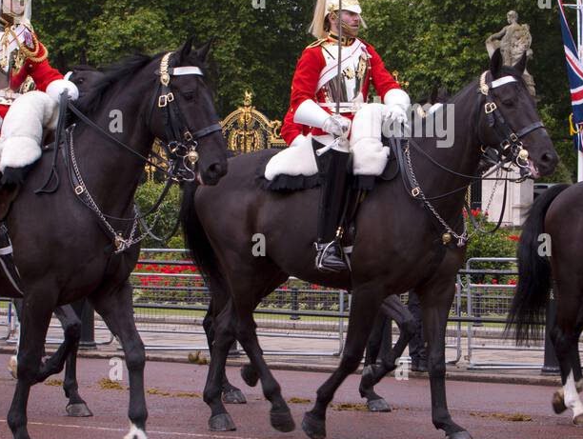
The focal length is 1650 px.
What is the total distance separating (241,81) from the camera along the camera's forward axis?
49.9m

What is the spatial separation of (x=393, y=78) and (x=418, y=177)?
194cm

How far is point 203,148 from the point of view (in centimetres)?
1027

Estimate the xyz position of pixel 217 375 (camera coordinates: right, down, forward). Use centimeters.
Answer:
(-58, 123, 1319)

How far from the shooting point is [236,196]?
44.6 feet

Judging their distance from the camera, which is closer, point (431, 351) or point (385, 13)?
point (431, 351)

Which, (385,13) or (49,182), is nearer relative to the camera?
(49,182)

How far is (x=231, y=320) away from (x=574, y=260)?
9.77 feet

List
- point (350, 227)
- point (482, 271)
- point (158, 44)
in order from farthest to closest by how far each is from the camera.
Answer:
point (158, 44)
point (482, 271)
point (350, 227)

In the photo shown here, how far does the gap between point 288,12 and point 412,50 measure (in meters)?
5.37

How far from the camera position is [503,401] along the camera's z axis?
15627 millimetres

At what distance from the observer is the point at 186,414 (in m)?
14.0

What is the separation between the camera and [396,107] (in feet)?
40.5

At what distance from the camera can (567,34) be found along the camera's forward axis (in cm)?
3622

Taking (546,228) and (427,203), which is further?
(546,228)

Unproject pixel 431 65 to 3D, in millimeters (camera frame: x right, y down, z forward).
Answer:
(4018, -4450, 47407)

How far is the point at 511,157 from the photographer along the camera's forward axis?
11400mm

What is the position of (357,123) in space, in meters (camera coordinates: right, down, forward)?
(0.49, -0.72, 12.35)

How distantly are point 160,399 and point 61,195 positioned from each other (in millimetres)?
5096

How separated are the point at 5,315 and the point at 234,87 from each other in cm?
2343

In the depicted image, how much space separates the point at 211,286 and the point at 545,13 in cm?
3555

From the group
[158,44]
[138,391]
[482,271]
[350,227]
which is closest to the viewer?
[138,391]

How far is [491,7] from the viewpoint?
1866 inches
